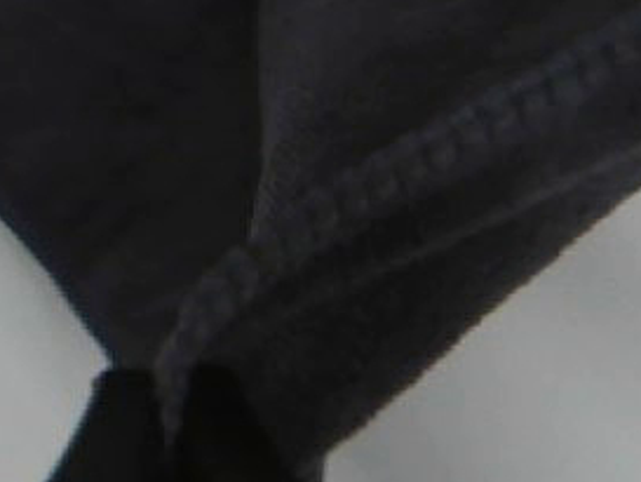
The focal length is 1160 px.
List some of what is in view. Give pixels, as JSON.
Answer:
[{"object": "stitched hem", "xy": [541, 106]}]

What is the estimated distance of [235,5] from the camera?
29.9 cm

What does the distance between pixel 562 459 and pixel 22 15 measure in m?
0.177

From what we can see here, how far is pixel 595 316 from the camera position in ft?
0.971

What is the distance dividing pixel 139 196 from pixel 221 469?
0.680 feet

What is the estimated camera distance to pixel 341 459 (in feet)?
0.973

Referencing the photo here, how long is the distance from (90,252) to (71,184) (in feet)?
0.062

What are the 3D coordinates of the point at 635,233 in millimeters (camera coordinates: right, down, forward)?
(75, -2, 297)

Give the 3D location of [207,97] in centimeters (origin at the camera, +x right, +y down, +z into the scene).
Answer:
(-2.9, -3.7, 29.9)

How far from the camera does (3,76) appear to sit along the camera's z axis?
302 millimetres

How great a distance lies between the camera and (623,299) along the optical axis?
296 millimetres

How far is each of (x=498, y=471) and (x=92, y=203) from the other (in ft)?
0.394

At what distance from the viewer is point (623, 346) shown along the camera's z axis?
0.295 metres

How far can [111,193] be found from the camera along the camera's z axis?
298mm

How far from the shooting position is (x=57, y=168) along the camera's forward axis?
0.300 meters
